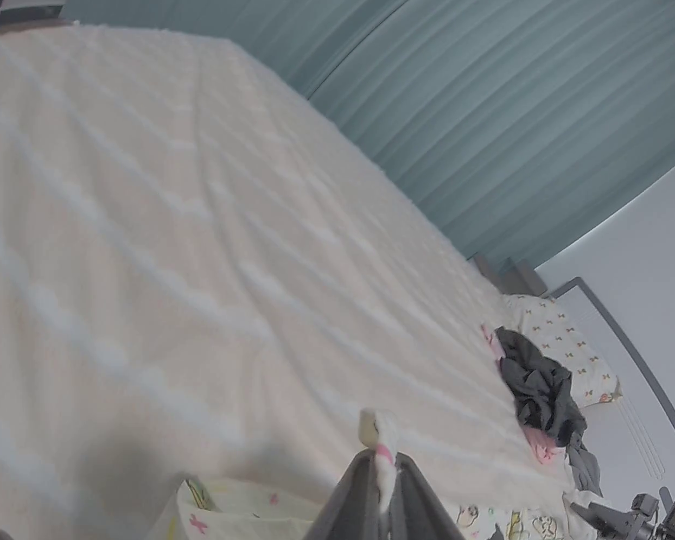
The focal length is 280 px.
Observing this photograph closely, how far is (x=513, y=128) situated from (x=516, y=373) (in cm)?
123.9

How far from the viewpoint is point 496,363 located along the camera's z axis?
62.5 centimetres

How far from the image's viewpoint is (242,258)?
0.267 metres

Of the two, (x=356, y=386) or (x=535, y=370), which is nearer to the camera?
(x=356, y=386)

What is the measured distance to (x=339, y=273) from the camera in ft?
1.226

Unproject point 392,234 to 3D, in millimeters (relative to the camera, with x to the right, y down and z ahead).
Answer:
(129, -85, 660)

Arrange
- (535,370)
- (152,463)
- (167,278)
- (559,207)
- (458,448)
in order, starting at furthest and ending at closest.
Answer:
(559,207)
(535,370)
(458,448)
(167,278)
(152,463)

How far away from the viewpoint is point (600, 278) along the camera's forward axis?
1.169m

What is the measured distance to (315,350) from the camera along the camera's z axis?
0.257 metres

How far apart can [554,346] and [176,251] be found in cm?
140.8

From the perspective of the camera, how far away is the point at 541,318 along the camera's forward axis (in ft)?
3.726

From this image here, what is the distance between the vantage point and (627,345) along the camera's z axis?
850 millimetres

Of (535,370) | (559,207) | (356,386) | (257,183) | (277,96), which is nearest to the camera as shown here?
(356,386)

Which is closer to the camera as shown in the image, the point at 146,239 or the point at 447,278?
the point at 146,239

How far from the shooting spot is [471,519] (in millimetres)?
190

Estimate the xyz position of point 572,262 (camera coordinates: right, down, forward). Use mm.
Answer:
(1461, -92, 1402)

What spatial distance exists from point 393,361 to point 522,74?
58.80 inches

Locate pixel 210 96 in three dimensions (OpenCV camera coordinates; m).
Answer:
(-0.230, -0.308, 0.452)

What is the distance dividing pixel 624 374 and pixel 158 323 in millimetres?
1571

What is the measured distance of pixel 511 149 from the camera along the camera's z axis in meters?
1.244

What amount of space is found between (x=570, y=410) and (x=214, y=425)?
792 millimetres

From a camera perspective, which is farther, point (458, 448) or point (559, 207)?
point (559, 207)

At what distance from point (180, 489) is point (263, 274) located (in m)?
0.193
